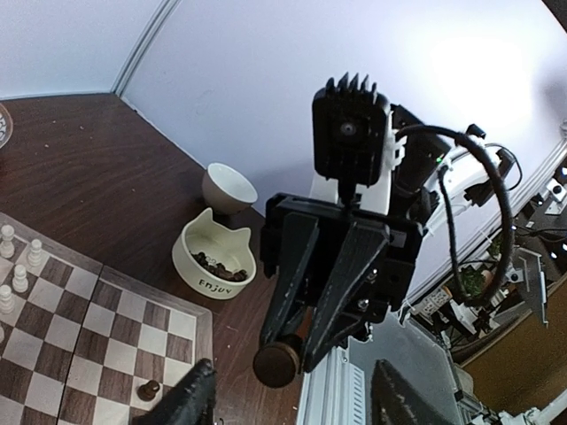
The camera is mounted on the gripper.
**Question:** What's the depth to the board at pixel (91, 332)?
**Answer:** 21.9 cm.

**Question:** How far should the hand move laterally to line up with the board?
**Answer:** 18.6 cm left.

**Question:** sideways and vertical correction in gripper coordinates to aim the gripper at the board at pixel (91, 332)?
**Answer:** 18.6 cm left, 9.7 cm down.

